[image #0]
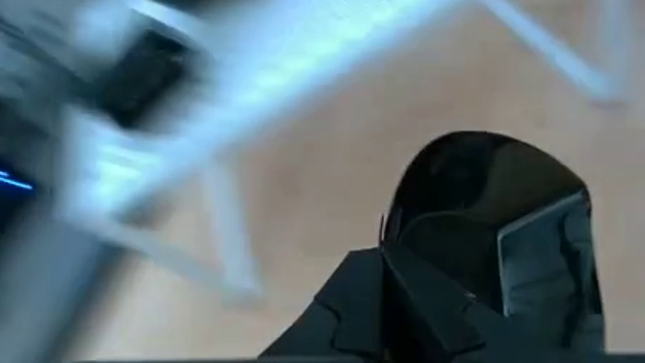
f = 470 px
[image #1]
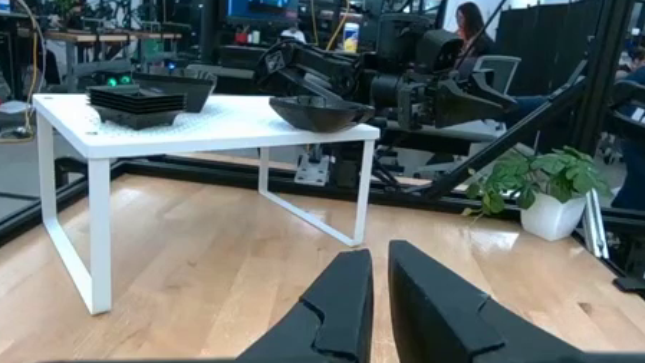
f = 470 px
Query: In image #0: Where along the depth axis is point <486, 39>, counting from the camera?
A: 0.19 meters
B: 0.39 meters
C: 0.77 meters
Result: B
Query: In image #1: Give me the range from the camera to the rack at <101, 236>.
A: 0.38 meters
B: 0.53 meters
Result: A
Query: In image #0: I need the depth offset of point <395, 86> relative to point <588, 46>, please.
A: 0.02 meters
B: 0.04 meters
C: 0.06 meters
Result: C
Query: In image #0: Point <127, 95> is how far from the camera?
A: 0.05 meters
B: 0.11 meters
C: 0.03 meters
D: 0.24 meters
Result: D
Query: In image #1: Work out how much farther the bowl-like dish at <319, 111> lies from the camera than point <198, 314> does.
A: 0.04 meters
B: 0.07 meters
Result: B
